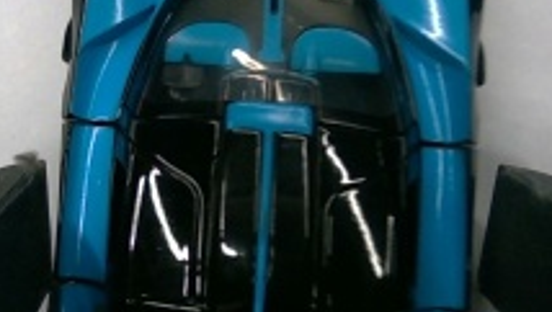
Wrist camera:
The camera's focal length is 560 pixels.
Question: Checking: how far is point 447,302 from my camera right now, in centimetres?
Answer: 7.8 cm

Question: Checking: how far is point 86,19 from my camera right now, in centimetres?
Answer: 7.7 cm

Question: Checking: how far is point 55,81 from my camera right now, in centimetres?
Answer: 11.1 cm

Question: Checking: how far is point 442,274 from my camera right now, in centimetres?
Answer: 7.8 cm

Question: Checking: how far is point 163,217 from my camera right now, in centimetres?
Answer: 7.5 cm

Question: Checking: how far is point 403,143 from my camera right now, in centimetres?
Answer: 7.9 cm

